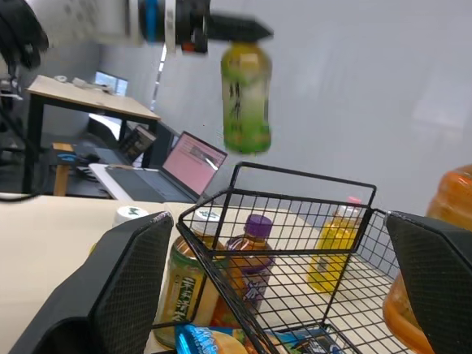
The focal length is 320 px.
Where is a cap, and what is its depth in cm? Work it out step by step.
Location: (259, 226)
Edges: (246, 221), (270, 230)
Size in the image = √((270 - 246)² + (230 - 221)²) = 26 px
Actual size ≈ 3.1 cm
Depth = focal length · actual size / size in the image = 320 · 3.1 / 26 = 38.2 cm
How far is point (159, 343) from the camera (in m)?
0.335
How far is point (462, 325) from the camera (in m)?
0.067
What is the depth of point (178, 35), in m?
0.312
